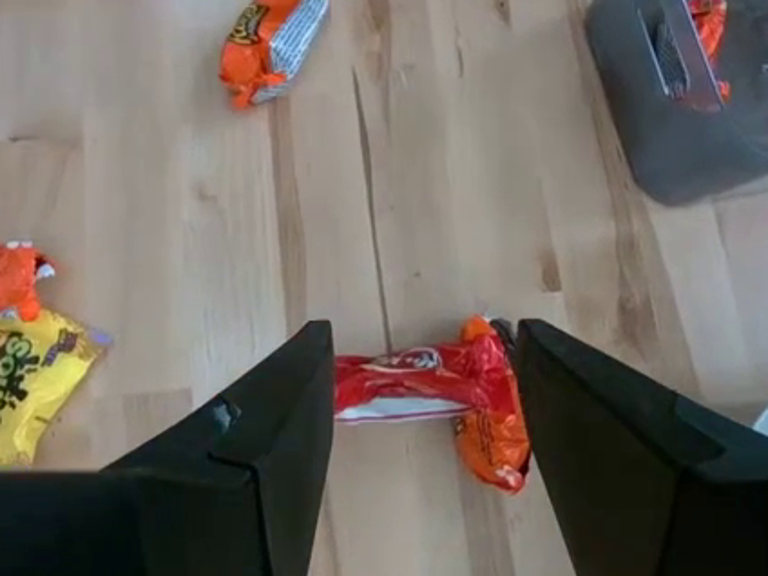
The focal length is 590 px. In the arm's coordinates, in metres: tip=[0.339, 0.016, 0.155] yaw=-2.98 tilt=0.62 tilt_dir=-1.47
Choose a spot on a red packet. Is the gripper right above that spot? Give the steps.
Red packet: at (415, 384)
Where the gripper would land: (396, 382)
Gap right in the picture ≈ 0.008 m
Gap up in the picture ≈ -0.001 m
Picture right, in the arm's axes = (cos(yaw), sin(yaw)) = (cos(-2.98), sin(-2.98)) = (-0.987, -0.161)
Picture up, in the arm's axes = (-sin(yaw), cos(yaw)) = (0.161, -0.987)
Move = gap right · picture right + gap up · picture up = 0.008 · (-0.987, -0.161) + (-0.001) · (0.161, -0.987) = (-0.008, 0.000) m
New position = tip + move = (0.339, 0.016) + (-0.008, 0.000) = (0.331, 0.016) m
Distance to move = √((-0.008)² + 0.000²) = 0.008 m
Lined up (within 0.02 m)? 0.008 < 0.02, so yes
